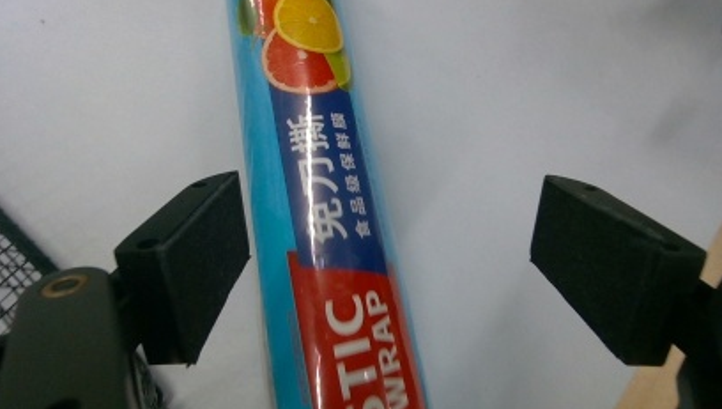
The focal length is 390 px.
In this picture, how far from the camera is the roll seen at (331,206)?

It's 136 mm away.

Check whether the distance from the camera to the surface at (636,399) is below 70 mm.

no

Is the surface at (381,41) nearer the camera than the surface at (515,351), or is it the reverse?

The surface at (515,351), it seems.

what is distance of the surface at (422,385) to the camera

It's 133 mm away.

Tell me if the surface at (215,92) is farther away than the surface at (160,354).

yes

